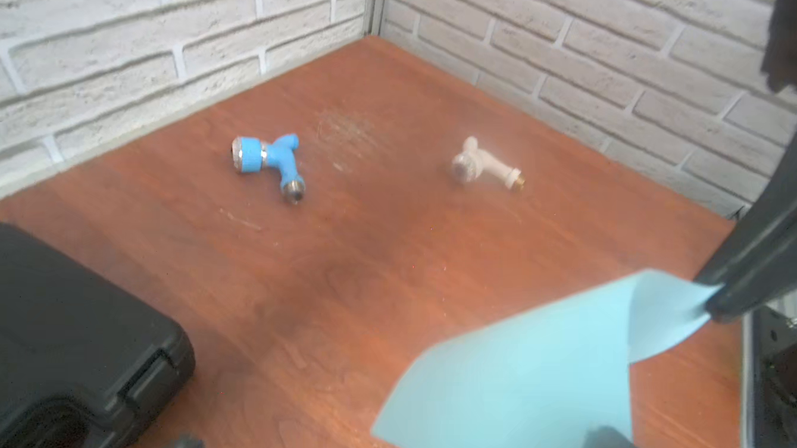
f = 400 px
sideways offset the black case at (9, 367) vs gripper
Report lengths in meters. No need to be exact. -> Left 0.23 m
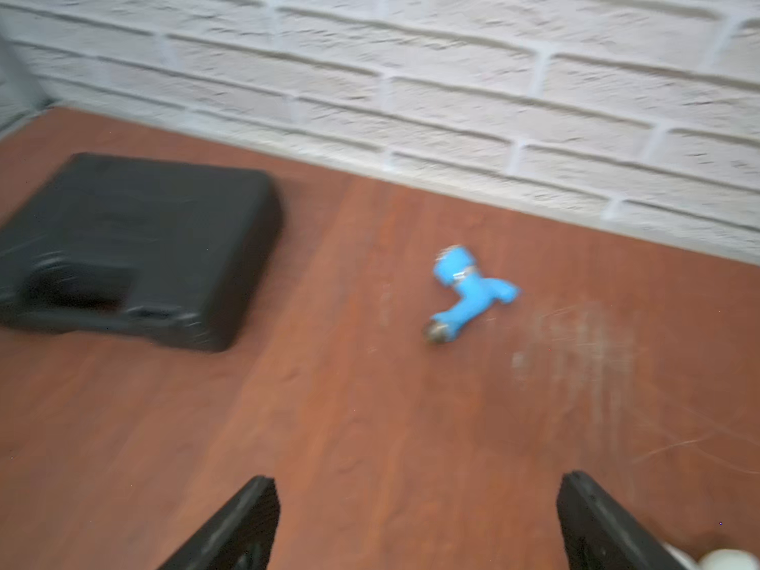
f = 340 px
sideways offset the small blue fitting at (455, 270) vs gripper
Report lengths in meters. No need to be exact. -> Right 0.03 m
